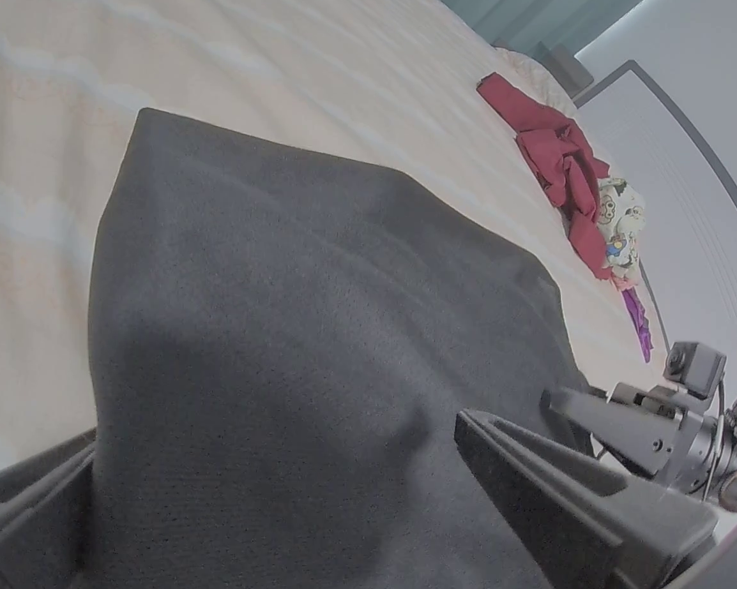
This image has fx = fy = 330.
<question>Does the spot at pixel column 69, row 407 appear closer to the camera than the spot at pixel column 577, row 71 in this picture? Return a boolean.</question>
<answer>True</answer>
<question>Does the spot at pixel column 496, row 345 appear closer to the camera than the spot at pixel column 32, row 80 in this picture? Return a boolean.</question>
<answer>False</answer>
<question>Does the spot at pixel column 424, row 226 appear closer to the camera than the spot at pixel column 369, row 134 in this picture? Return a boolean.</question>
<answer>True</answer>
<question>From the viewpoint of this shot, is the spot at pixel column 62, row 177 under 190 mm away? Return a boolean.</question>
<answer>True</answer>
